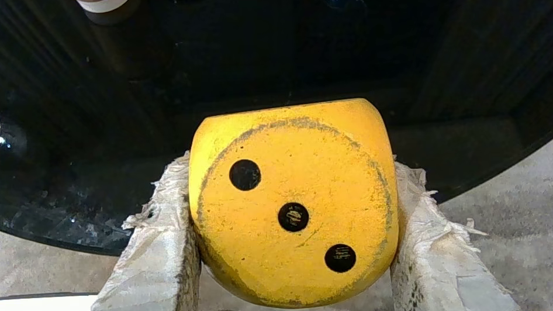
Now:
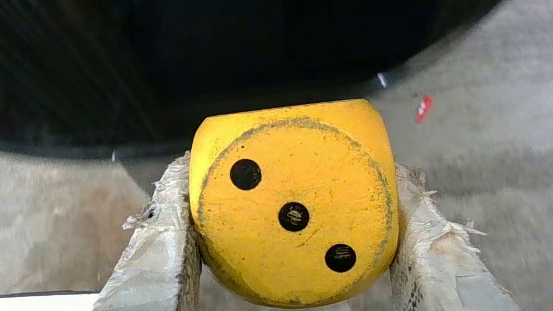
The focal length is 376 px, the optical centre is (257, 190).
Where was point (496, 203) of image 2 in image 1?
[548, 243]
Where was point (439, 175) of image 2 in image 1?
[486, 214]
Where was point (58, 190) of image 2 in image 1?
hidden
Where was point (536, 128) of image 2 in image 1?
out of view
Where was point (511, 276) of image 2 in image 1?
out of view
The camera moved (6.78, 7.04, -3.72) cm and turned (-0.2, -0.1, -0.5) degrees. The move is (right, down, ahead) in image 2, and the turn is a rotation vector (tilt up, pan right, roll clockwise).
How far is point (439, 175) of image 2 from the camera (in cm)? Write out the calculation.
Same point in image 1: (486, 214)
Lens distortion: small
With the camera's turn undone = (486, 214) rotated by (0.2, 0.1, 0.5) degrees = (487, 215)
Parallax in x = 487 - 439 = 48 px
Pixels from centre = 487 - 257 = 230 px
Depth = (focal length * move right - pixels from centre * move ahead) / parallax = (376 * 6.78 - 230 * (-3.72)) / 48 = (2549.28 - (-855.6)) / 48 = 3404.88 / 48 = 70.9 cm
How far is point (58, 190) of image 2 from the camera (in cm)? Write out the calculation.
Same point in image 1: hidden, so can't triangulate
Estimated depth ~ 77.8 cm
